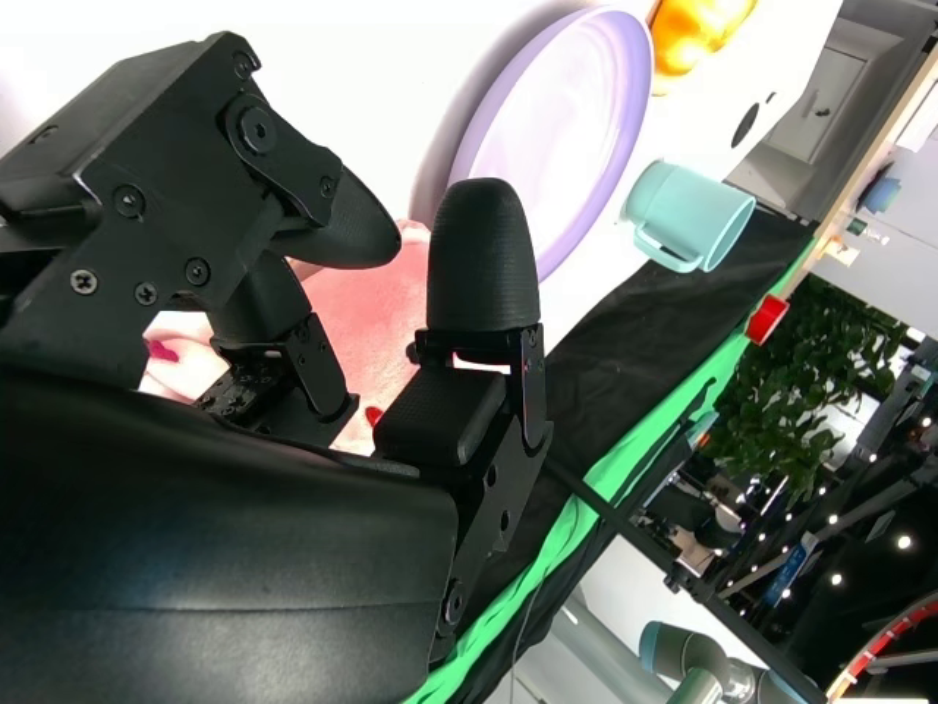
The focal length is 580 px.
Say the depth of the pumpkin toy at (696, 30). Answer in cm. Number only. 37.3
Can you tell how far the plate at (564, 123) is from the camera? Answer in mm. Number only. 367
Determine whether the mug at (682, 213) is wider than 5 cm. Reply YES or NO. YES
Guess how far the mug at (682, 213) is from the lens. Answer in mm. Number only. 511
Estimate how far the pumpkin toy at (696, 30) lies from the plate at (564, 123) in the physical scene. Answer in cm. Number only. 10.9
